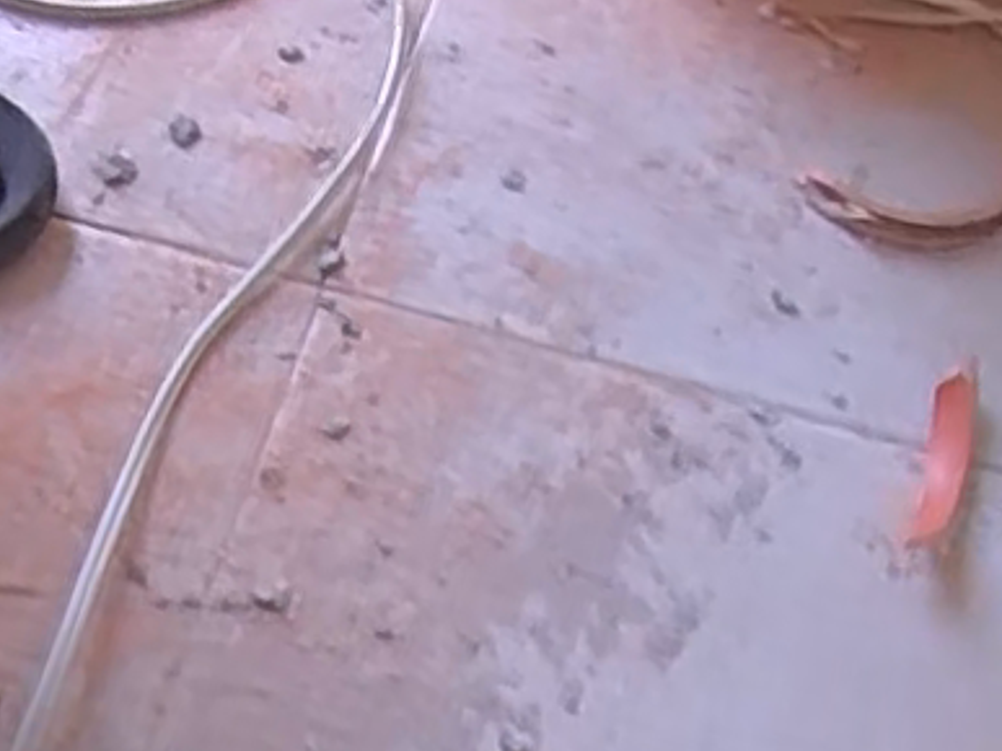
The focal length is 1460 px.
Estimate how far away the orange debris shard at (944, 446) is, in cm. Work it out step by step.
Endpoints: (966, 366), (926, 545)
Physical size ≈ 7.0 cm
Apparent size = √((966 − 926)² + (545 − 366)²) = 183 px
Distance = focal length × physical size ÷ apparent size = 1460 × 7.0 ÷ 183 = 55.8 cm
